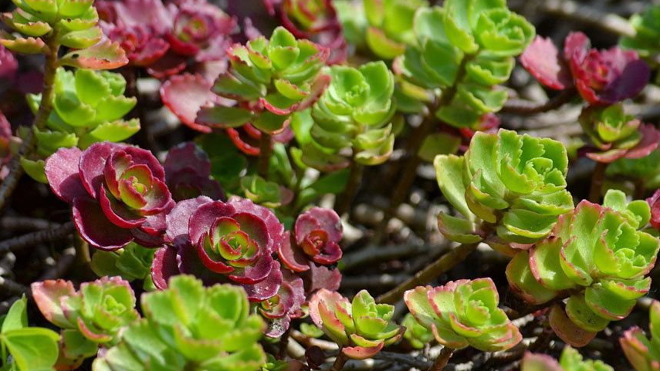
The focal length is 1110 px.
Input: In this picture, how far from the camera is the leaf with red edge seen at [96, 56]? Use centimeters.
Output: 23.7 cm.
